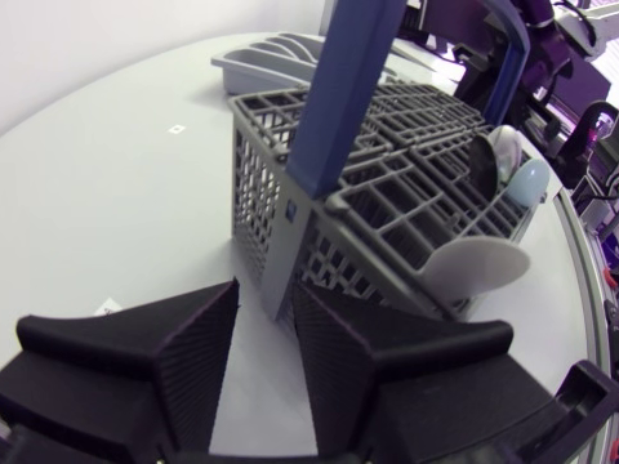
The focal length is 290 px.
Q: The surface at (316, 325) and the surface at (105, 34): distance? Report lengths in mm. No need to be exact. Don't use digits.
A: five hundred seventy-eight millimetres
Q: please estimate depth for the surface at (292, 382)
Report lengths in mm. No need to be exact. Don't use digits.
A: one hundred sixty-eight millimetres
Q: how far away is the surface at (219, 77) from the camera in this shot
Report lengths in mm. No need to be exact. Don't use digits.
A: four hundred twenty-three millimetres
